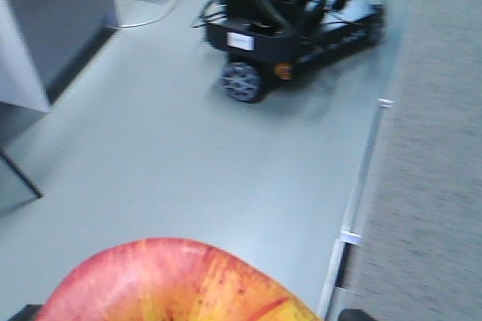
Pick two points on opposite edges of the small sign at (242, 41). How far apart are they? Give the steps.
True size ~ 9.3 cm
Opposite edges: (227, 38), (253, 44)
Size in the image = sqrt((253 - 227)**2 + (44 - 38)**2) = 27 px
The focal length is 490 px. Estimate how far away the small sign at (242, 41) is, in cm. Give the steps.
Depth = focal length * true size / size in the image = 490 * 9.3 / 27 = 168.8 cm
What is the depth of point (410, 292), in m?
0.385
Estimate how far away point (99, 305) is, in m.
0.096
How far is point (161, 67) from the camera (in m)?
2.049
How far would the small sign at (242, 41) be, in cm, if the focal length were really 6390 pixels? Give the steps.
Depth = focal length * true size / size in the image = 6390 * 9.3 / 27 = 2201.0 cm
